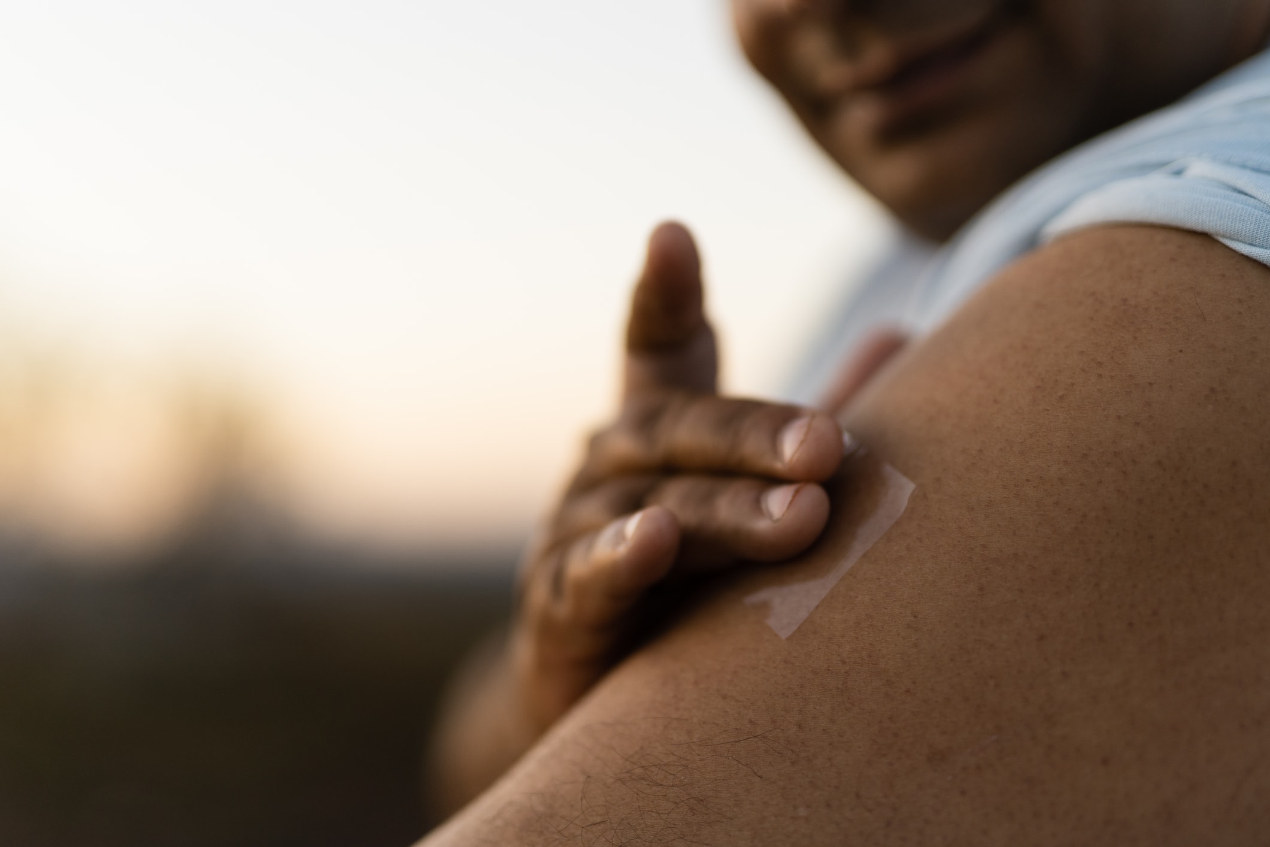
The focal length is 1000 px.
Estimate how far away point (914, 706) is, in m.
0.20
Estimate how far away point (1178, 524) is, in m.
0.20
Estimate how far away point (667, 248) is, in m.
0.30
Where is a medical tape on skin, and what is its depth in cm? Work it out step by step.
Pixel: (863, 540)
Opposite edges: (771, 626), (908, 479)
Size in pixels = √((908 - 771)² + (626 - 479)²) = 201 px
Physical size ≈ 4.6 cm
Distance from the camera = focal length × physical size / size in pixels = 1000 × 4.6 / 201 = 22.9 cm
